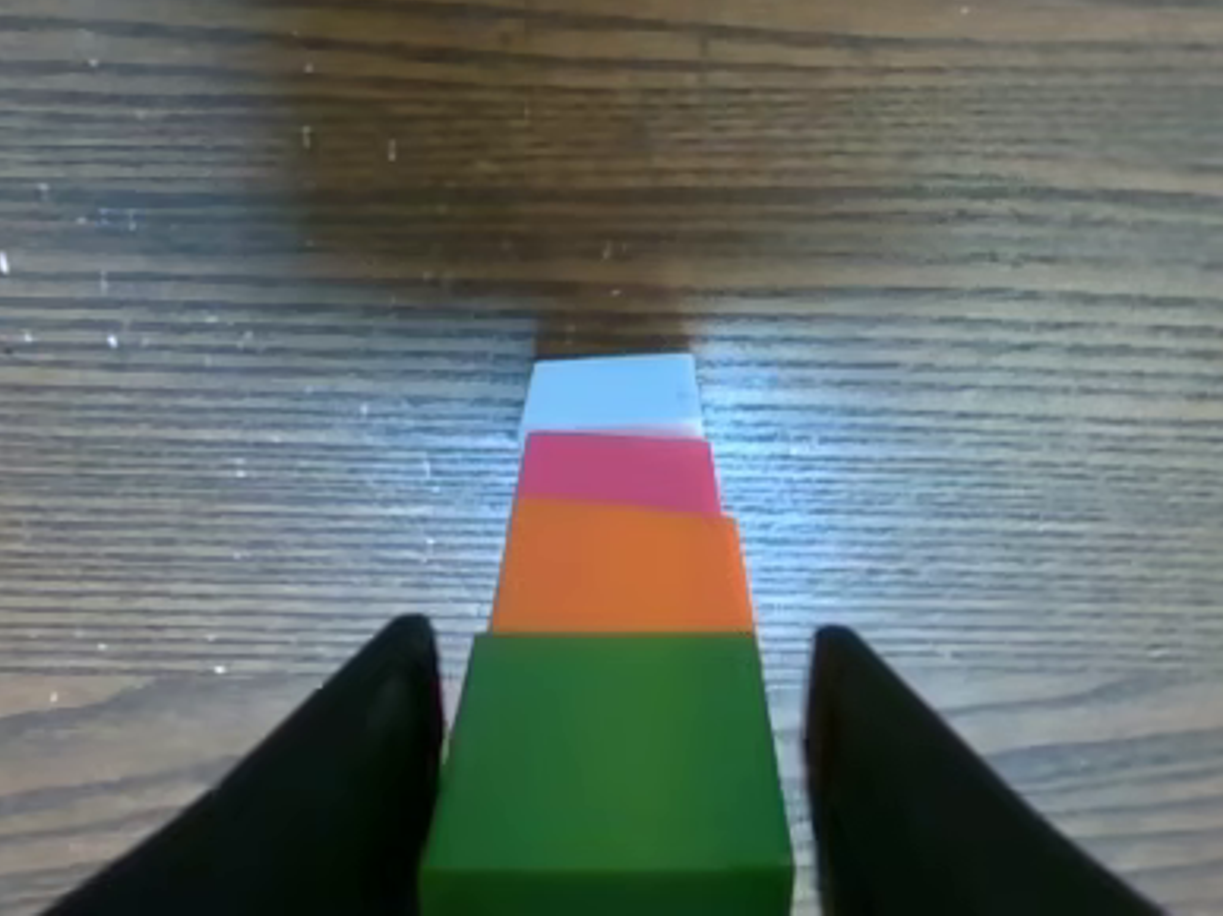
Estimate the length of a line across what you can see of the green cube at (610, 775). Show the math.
Physical span ≈ 2.4 cm
Opposite edges: (444, 775), (775, 775)
Span in pixels = 775 − 444 = 331 px
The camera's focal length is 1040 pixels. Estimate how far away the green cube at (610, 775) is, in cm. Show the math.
Depth = focal length × physical span ÷ span in pixels = 1040 × 2.4 ÷ 331 = 7.5 cm
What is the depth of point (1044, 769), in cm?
19.5
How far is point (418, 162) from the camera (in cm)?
15.6
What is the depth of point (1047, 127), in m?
0.154
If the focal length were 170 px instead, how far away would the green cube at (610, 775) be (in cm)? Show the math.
Depth = focal length × physical span ÷ span in pixels = 170 × 2.4 ÷ 331 = 1.2 cm
